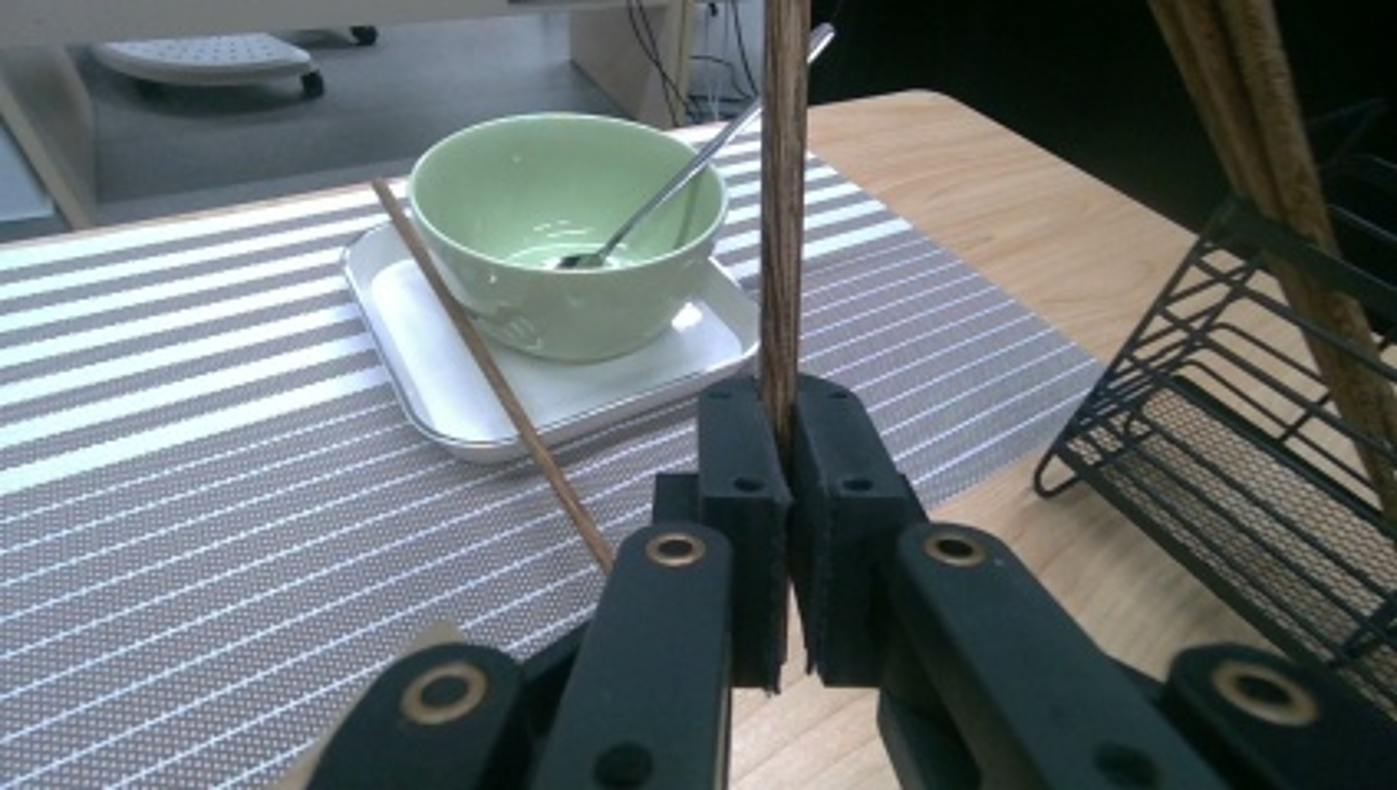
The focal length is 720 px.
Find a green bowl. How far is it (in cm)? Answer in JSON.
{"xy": [525, 189], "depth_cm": 31.8}
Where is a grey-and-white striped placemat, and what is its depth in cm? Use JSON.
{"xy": [248, 534], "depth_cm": 23.0}
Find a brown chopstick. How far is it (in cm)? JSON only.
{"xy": [462, 324], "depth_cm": 27.7}
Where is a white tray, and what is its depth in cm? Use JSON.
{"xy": [574, 396], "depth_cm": 28.5}
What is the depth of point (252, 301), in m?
0.31
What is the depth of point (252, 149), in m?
1.50
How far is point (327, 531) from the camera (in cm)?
23.4
